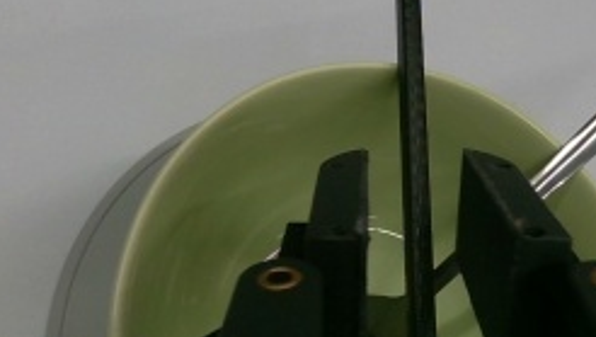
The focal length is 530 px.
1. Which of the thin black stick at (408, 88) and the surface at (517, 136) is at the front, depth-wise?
The thin black stick at (408, 88).
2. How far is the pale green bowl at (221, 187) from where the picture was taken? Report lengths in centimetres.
Around 13 centimetres.
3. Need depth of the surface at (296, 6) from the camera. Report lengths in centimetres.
Around 24 centimetres.
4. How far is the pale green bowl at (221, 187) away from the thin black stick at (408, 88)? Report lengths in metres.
Around 0.05 metres.
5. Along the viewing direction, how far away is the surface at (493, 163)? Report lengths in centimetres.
Around 9 centimetres.
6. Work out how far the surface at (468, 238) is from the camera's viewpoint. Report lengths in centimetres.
Around 10 centimetres.
